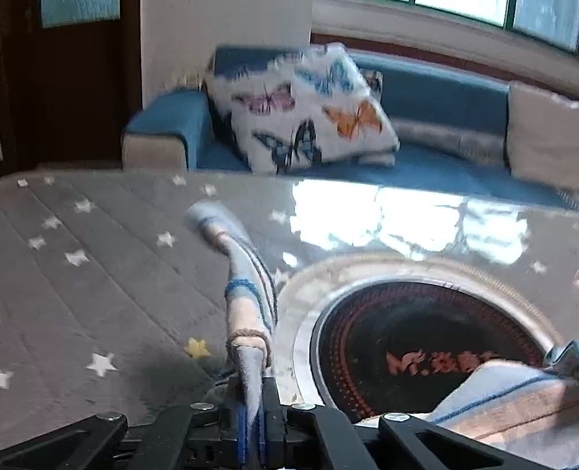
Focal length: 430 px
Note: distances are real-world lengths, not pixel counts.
The distance from the spot at (x=152, y=89) to the spot at (x=358, y=458) is 2.06 metres.
Looking through the camera, the spot at (x=152, y=89) is about 1.88 metres away.
The estimated depth of the spot at (x=358, y=458) from the camera is 0.07 metres.
